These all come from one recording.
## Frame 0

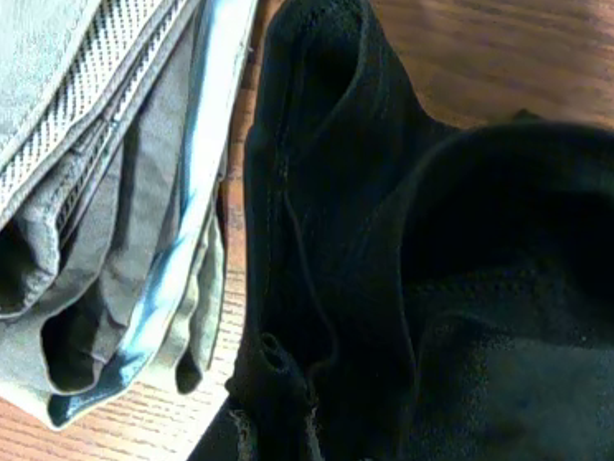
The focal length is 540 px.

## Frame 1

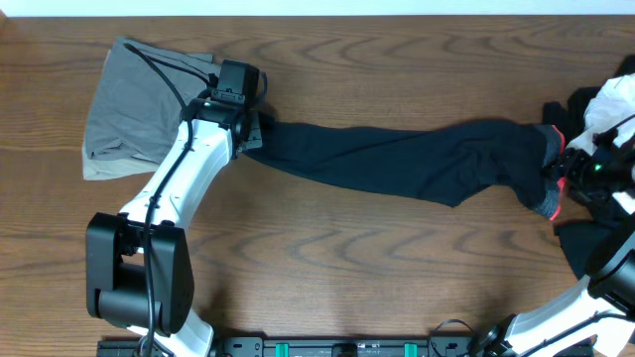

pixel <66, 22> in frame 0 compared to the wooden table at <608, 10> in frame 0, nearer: Pixel <66, 22> in frame 0.
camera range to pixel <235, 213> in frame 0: 19.1 centimetres.
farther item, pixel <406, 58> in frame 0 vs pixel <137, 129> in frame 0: Pixel <406, 58> in frame 0.
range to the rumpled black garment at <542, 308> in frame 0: 17.9 centimetres.
